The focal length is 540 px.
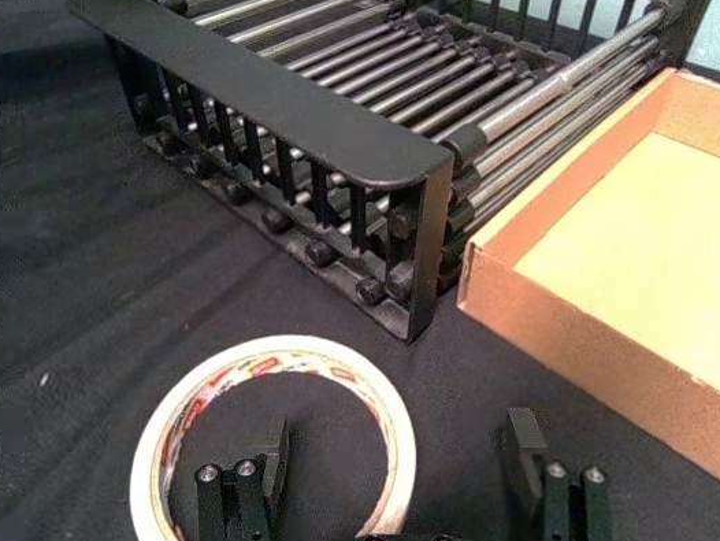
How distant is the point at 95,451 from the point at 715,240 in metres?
0.283

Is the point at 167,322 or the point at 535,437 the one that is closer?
the point at 535,437

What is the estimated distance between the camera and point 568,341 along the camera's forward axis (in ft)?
0.629

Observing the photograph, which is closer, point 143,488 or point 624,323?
point 143,488

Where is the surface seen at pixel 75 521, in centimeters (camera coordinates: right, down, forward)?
(-9.0, 7.9, 17.3)

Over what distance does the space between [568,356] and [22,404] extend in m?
0.203

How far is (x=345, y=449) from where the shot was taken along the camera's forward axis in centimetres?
18.9

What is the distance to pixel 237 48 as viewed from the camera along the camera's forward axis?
21.4 centimetres

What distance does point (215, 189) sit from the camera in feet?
0.935

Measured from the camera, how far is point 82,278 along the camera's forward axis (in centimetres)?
24.8

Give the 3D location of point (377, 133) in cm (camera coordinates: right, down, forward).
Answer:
(0.5, -4.3, 16.8)

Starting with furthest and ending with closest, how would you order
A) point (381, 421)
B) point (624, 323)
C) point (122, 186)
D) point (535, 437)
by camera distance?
point (122, 186) > point (624, 323) > point (381, 421) > point (535, 437)

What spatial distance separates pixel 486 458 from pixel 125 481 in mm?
122

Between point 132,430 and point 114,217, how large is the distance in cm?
12.6

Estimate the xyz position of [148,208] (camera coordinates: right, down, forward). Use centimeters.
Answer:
(-10.9, -3.2, 28.2)

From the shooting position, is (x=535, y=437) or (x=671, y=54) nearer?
(x=535, y=437)

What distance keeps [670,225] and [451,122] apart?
0.442 ft

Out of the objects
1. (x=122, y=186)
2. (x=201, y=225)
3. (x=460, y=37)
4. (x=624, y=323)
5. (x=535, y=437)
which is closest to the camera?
(x=535, y=437)

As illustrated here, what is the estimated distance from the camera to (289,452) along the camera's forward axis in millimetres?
189

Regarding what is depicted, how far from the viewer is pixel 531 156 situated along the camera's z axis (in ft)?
0.758

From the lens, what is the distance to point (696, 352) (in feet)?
0.688

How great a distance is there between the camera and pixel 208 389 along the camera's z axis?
20.1 centimetres

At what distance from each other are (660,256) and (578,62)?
0.322ft
